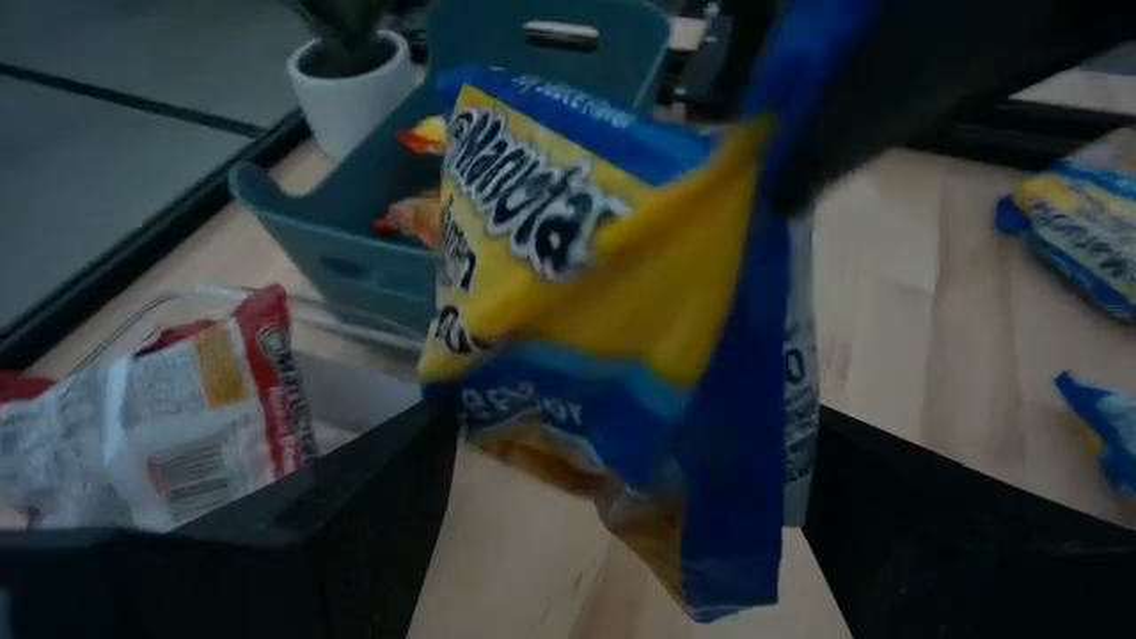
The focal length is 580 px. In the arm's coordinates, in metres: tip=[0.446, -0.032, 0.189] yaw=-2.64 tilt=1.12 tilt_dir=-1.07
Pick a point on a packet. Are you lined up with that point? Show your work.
Packet: pixel (604, 338)
Where the gripper would land if lowered vertically: (624, 424)
Error right in the image: about -0.006 m
Error up in the image: about -0.011 m (measured parallel to the ground, though from here the point appears above the landing spot)
Image right, in the arm's axes = (cos(yaw), sin(yaw)) = (cos(-2.64), sin(-2.64)) = (-0.877, -0.481)
Image up, in the arm's axes = (-sin(yaw), cos(yaw)) = (0.481, -0.877)
Move = error right * image right + error up * image up = -0.006 * (-0.877, -0.481) + (-0.011) * (0.481, -0.877) = (0.000, 0.013) m
Target = tip + move = (0.446, -0.032) + (0.000, 0.013) = (0.446, -0.019) m
Length of the move = sqrt(0.000^2 + 0.013^2) = 0.013 m
Lined up (within 0.02 m)? 0.013 < 0.02, so yes
